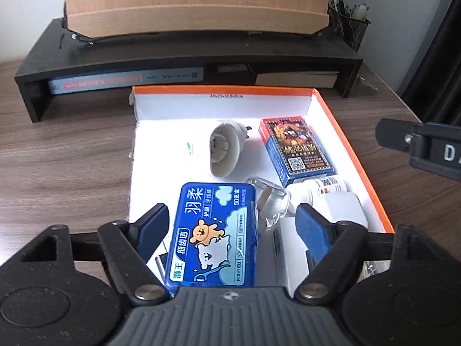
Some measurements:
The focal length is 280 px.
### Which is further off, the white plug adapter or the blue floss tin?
the white plug adapter

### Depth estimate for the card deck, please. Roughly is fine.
0.30 m

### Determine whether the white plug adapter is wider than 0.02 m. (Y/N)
Y

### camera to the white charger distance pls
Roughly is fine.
0.22 m

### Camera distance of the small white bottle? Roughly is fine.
0.25 m

